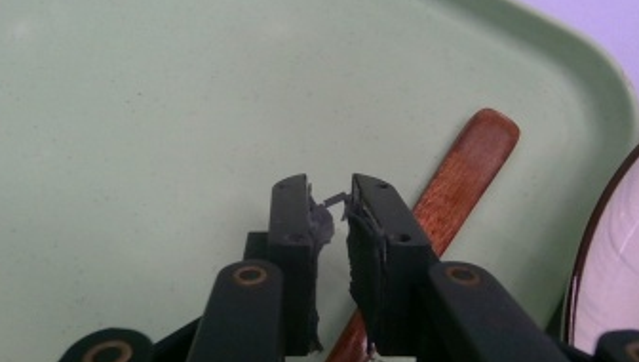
(1) What distance separates the spot at (510, 80) from the camera? I need it in cm. Roughly is fine. Return JSON.
Solution: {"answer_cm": 15}
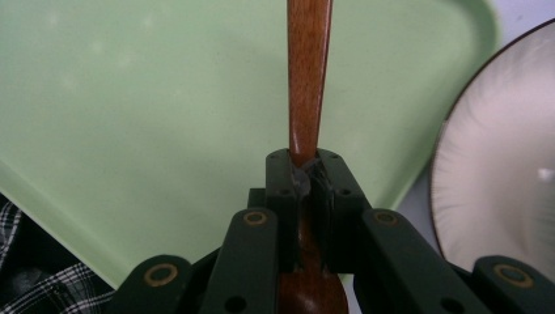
(2) What distance separates the spot at (51, 175) from the camera? I need it in cm. Roughly is fine. Return JSON.
Solution: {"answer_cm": 21}
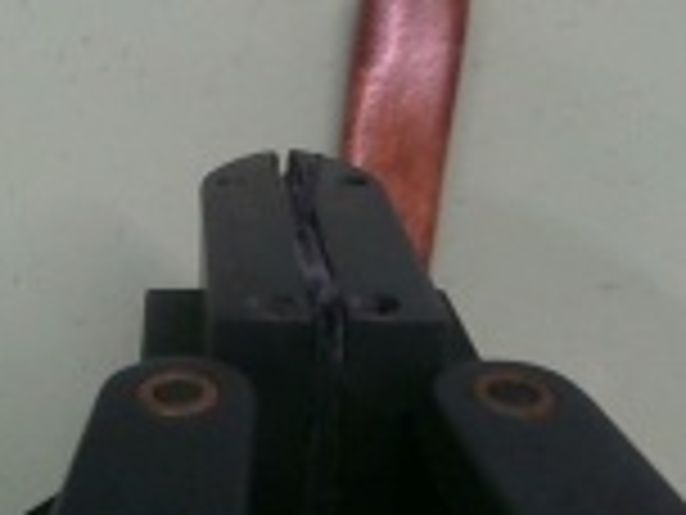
(3) What distance separates the slim wooden spoon at pixel (408, 70) from the camera? I need it in cm. Roughly is fine. Return JSON.
Solution: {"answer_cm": 15}
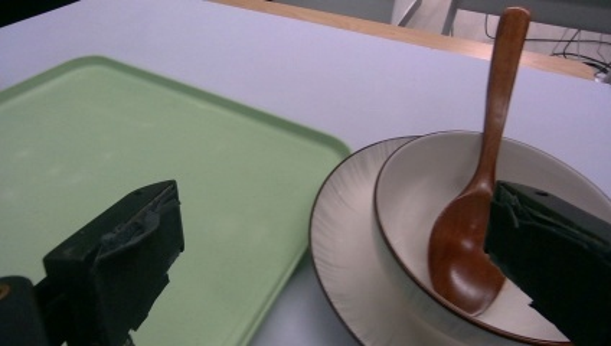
(4) What distance separates the spoon at pixel (483, 179) from the camera? I need it in cm. Roughly is fine. Return JSON.
Solution: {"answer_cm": 17}
